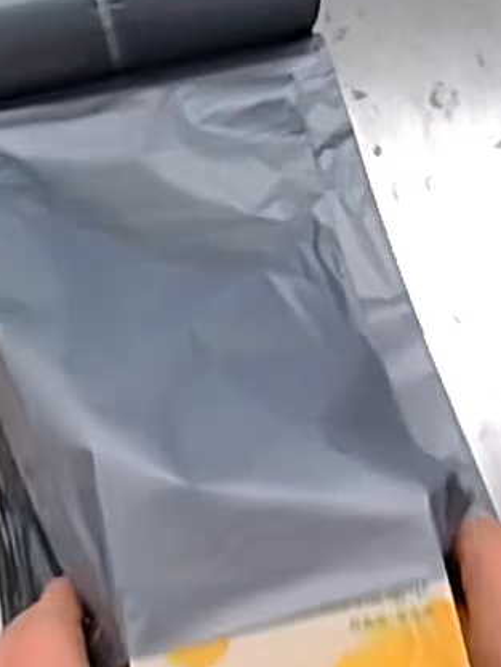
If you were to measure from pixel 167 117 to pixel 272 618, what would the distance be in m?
0.32

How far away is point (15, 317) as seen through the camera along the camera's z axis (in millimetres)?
463

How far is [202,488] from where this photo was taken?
404mm

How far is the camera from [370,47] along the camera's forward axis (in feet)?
2.10

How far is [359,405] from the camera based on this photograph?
46.1cm

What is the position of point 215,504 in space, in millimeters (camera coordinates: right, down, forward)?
(-14, 68, 401)

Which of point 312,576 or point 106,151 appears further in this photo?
point 106,151

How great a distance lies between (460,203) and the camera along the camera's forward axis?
594mm

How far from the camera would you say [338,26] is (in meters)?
0.65

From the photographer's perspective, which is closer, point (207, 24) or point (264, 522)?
point (264, 522)

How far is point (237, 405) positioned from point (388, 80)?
0.28m

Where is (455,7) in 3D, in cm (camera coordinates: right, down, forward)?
(12.7, -20.3, 65.6)

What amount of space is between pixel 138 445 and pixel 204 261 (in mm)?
137

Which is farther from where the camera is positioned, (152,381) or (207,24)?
(207,24)

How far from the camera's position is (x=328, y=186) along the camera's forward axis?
585mm

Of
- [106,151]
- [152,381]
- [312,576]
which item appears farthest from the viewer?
[106,151]

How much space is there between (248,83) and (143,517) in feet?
1.01

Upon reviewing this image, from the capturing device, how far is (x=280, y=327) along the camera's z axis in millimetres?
496

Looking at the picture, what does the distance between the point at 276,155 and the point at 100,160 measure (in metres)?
0.10

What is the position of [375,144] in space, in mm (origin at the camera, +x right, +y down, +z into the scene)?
(72, -110, 609)

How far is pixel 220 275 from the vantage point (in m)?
0.51

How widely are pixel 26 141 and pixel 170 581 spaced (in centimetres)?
28.5

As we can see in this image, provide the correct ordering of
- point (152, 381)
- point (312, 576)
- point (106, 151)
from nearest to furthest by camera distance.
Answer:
point (312, 576)
point (152, 381)
point (106, 151)
